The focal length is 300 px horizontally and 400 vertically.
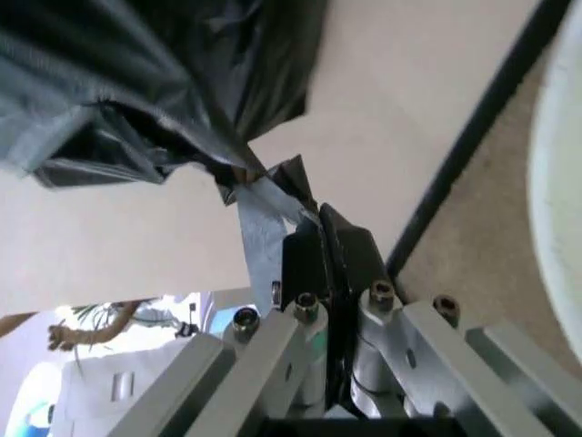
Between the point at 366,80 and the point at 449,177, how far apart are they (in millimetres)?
278

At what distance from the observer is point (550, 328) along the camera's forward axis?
1.413ft

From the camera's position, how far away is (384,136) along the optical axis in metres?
0.49

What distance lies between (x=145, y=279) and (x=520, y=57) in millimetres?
717

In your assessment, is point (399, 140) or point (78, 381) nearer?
point (399, 140)

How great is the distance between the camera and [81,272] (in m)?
0.55

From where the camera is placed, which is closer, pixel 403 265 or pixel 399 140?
pixel 399 140

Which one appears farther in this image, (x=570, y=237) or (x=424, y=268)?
(x=424, y=268)

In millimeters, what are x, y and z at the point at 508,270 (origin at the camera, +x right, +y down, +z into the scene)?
(371, 63, 489)

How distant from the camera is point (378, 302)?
0.09m

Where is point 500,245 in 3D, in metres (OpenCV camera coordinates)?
(0.366, 0.031, 0.502)

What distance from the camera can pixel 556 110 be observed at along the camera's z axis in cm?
18.8

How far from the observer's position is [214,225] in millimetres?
551

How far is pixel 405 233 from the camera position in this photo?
0.68 meters

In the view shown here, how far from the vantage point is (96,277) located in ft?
1.88

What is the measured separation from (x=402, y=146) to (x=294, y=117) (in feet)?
0.68

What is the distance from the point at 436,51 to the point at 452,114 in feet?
0.36

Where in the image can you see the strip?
[264,237]
